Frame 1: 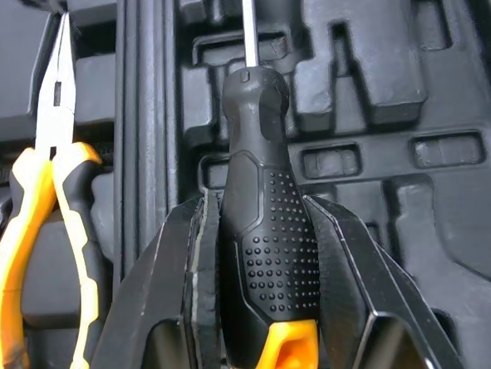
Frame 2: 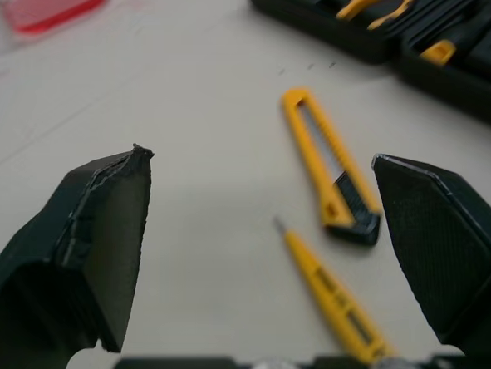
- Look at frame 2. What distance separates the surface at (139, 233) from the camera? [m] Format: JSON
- {"result_m": 0.087}
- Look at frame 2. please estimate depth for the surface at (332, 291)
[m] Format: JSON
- {"result_m": 0.177}
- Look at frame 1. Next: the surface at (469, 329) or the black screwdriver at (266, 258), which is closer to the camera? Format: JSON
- {"result": "black screwdriver at (266, 258)"}
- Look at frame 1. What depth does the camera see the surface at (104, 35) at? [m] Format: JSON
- {"result_m": 0.149}
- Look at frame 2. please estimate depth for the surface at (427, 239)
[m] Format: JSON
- {"result_m": 0.072}
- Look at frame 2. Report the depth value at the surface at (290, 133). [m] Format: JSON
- {"result_m": 0.269}
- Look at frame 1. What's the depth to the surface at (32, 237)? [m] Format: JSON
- {"result_m": 0.133}
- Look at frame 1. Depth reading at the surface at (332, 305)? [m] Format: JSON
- {"result_m": 0.066}
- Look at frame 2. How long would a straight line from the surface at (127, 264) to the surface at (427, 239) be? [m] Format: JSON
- {"result_m": 0.068}
